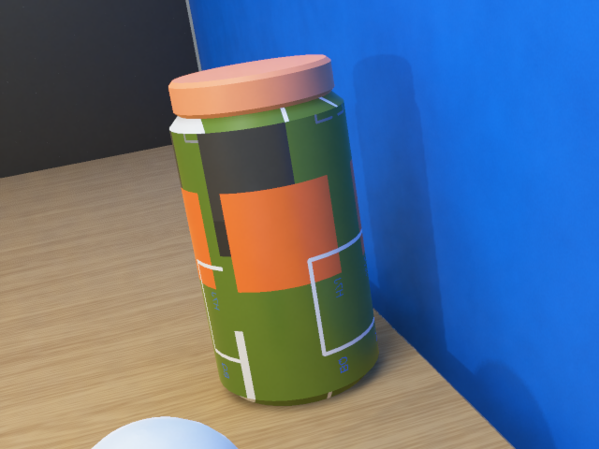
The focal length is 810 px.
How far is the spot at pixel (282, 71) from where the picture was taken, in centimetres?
32.4
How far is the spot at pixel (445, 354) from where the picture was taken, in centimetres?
41.0
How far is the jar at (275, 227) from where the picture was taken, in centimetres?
33.4
